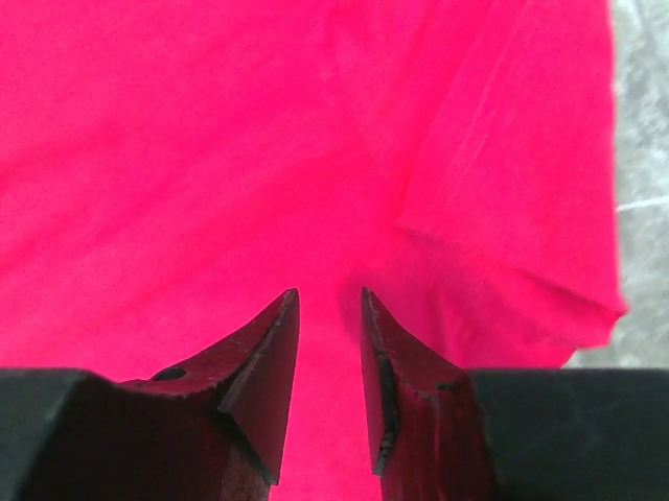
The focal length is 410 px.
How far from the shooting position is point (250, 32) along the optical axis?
0.15 m

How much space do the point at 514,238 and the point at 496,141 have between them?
4.3 cm

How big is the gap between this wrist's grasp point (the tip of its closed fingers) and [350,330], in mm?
52

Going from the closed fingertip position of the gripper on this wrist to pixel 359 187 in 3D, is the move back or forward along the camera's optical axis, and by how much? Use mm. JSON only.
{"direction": "forward", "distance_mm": 21}

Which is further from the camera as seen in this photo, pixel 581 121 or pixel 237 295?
pixel 237 295

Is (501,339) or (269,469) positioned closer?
(269,469)

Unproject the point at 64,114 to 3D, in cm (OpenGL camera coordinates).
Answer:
(-10.8, 5.2, -15.8)

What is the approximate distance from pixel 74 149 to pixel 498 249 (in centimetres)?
18.0

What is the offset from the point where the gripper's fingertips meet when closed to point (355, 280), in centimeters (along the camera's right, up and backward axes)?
(1.1, 0.4, -3.8)

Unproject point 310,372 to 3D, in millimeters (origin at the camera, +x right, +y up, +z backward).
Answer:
(-16, -62, -206)

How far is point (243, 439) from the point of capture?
69 millimetres

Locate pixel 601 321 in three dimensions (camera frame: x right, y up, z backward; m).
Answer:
(0.121, -0.035, -0.191)

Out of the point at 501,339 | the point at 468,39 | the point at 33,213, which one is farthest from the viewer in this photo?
the point at 501,339

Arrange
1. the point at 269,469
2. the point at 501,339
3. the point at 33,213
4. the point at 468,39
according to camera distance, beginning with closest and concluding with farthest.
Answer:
1. the point at 269,469
2. the point at 468,39
3. the point at 33,213
4. the point at 501,339

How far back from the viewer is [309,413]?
218mm

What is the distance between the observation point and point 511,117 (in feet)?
0.52

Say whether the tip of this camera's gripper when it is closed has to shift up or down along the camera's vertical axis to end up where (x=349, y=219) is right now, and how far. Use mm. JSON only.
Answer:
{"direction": "up", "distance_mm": 31}

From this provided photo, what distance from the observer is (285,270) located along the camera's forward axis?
18.4 centimetres

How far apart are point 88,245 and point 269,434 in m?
0.13

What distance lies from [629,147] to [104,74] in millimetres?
211

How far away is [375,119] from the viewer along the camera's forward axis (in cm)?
15.7

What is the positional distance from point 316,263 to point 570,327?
126mm

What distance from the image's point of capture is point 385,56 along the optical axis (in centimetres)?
14.9

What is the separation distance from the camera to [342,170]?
0.547 ft

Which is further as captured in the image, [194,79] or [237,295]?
[237,295]

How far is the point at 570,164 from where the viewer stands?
6.53 inches

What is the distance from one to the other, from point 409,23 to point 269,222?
94mm
